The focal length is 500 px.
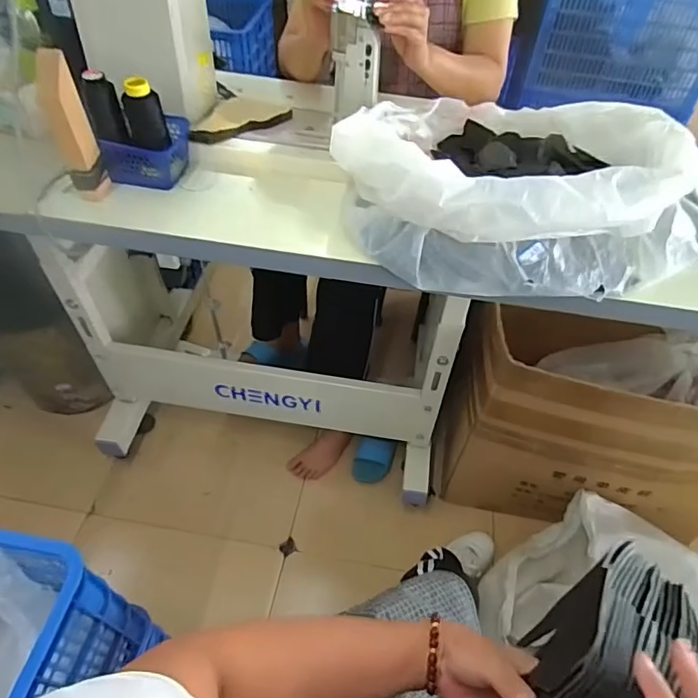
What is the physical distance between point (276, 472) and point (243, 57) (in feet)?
4.56

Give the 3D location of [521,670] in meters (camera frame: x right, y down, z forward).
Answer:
(0.139, 0.259, 0.375)

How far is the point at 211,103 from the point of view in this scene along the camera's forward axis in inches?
36.69

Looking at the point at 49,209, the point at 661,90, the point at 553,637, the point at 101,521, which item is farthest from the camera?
the point at 661,90

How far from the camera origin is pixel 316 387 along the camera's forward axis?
3.790 feet

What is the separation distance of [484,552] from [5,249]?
1.47 m

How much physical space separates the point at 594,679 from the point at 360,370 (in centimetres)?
96.5

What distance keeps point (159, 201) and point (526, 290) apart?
55.3 cm

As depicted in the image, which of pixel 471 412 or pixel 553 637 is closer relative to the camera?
pixel 553 637

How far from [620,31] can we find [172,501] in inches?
86.20

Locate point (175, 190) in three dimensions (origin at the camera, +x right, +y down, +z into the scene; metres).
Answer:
(-0.262, -0.235, 0.797)

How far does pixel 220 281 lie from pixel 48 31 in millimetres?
779

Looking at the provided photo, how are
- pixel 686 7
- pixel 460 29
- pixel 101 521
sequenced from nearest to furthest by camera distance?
1. pixel 460 29
2. pixel 101 521
3. pixel 686 7

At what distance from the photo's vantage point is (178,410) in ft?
4.54

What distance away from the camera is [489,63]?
1.00 metres

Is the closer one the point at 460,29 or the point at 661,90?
the point at 460,29

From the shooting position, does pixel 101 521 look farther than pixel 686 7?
No

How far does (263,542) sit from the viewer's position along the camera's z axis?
1.20 metres

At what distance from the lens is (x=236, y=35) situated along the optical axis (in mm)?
1741

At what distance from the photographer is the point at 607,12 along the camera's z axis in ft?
6.04

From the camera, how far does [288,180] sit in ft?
2.70

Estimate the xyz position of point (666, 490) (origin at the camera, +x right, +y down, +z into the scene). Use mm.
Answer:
(668, 302, 1007)

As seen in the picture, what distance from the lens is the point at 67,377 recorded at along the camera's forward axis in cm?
129.9
